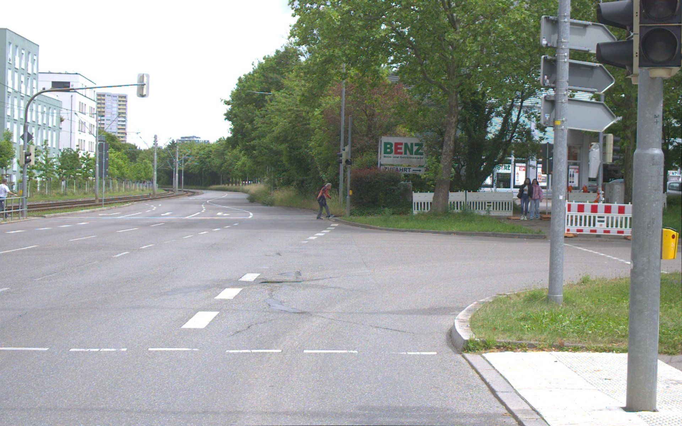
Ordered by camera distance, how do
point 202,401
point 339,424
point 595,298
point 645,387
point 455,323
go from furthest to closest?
1. point 595,298
2. point 455,323
3. point 645,387
4. point 202,401
5. point 339,424

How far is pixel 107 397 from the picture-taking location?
8932mm

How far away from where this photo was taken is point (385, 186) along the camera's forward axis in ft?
176

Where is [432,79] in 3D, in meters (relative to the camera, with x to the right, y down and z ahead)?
(3.91, -5.39, 51.04)

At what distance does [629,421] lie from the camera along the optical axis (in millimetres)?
7843

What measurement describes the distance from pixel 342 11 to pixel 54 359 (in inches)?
1237

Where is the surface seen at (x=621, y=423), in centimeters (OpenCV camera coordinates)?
(179, 135, 770)

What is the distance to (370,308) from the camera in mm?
14976

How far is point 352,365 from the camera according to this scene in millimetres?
10542

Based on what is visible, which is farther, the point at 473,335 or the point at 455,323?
the point at 455,323

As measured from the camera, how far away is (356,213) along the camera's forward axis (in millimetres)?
48921

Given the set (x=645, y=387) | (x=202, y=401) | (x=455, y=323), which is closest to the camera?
(x=202, y=401)

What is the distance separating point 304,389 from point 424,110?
144 feet

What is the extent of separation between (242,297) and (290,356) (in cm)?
513

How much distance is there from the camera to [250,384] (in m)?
9.49

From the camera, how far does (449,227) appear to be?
39554mm

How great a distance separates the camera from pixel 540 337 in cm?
1144

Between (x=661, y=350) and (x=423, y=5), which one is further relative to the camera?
(x=423, y=5)

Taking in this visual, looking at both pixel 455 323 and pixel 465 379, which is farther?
pixel 455 323

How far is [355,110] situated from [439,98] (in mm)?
7902

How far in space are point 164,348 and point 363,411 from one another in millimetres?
3309

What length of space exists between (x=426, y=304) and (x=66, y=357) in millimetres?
5950

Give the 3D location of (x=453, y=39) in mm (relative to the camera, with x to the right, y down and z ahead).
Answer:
(4521, -6622, 48100)
